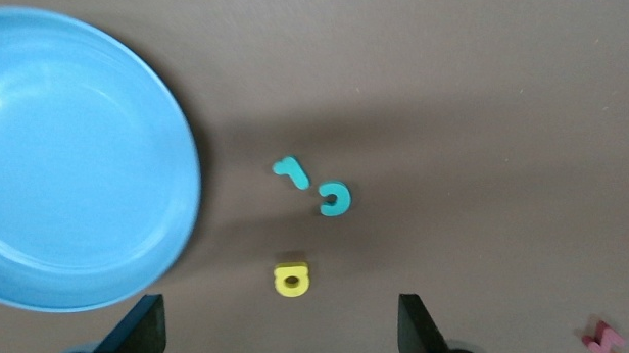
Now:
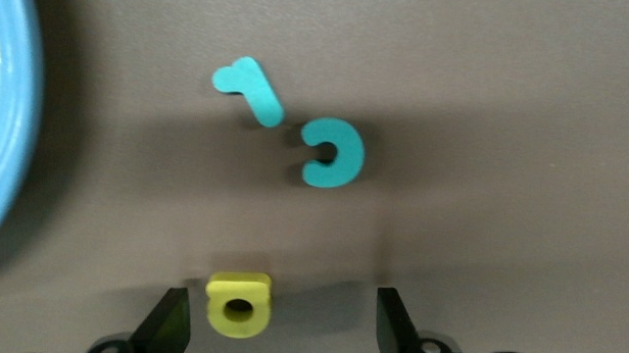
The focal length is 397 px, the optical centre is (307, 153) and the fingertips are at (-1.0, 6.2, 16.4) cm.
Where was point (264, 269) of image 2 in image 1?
[304, 259]
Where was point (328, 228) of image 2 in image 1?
[335, 235]
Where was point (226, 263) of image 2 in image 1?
[283, 257]
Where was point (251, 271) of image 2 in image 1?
[297, 261]
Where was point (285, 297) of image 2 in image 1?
[316, 273]
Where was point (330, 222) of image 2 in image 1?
[336, 232]
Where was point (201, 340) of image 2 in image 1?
[271, 300]
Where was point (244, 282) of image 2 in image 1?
[294, 267]
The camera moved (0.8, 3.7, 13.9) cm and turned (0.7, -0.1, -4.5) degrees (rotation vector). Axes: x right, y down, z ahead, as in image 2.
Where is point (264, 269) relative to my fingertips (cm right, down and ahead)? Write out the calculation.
Same point in image 1: (304, 259)
Lens distortion: small
Without the rotation = (304, 259) rotated by (-0.7, 0.1, 4.5) degrees = (296, 264)
Shift in x = 296 - 264 = 32 px
Pixels from centre = 296 - 307 = -11 px
Depth = (focal length * move right - pixels from centre * move ahead) / shift = (397 * 0.8 - (-11) * 13.9) / 32 = (317.6 - (-152.9)) / 32 = 470.5 / 32 = 14.7 cm
Right of the camera = (x - centre x) * depth / focal length = (264 - 307) * 14.7 / 397 = -1.6 cm
Down from the camera = (y - centre y) * depth / focal length = (269 - 153) * 14.7 / 397 = 4.3 cm
From the fingertips = (right, down, depth) - fingertips = (-1.6, 4.3, 14.7) - (-1.0, 6.2, 16.4) = (-0.6, -1.9, -1.7) cm
Would closing now pinch that exact spot? no
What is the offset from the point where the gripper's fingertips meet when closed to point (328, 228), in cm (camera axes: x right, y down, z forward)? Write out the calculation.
Same point in image 1: (335, 235)
Lens distortion: small, but there's too little parallax to triangulate reliably
Depth by eye ~ 14.9 cm
Right of the camera = (x - centre x) * depth / focal length = (328 - 307) * 14.9 / 397 = 0.8 cm
Down from the camera = (y - centre y) * depth / focal length = (228 - 153) * 14.9 / 397 = 2.8 cm
From the fingertips = (right, down, depth) - fingertips = (0.8, 2.8, 14.9) - (-1.0, 6.2, 16.4) = (1.8, -3.4, -1.5) cm
Would closing now pinch that exact spot? no
